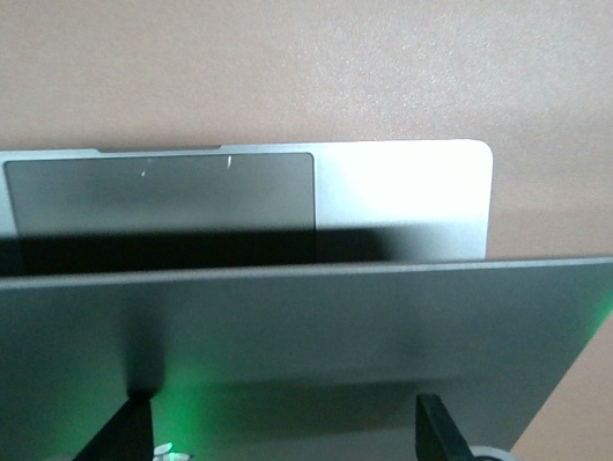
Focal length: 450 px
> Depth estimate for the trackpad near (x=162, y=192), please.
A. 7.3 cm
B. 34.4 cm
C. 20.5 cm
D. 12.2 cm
C.
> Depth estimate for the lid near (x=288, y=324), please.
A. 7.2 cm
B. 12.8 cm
B.
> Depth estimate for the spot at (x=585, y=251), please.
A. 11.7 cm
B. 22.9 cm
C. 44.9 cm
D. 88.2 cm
B.
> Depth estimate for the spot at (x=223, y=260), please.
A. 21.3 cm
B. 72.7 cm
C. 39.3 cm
A.
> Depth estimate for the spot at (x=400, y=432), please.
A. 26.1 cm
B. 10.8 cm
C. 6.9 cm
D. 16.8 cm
D.
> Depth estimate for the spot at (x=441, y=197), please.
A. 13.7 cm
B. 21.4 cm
B.
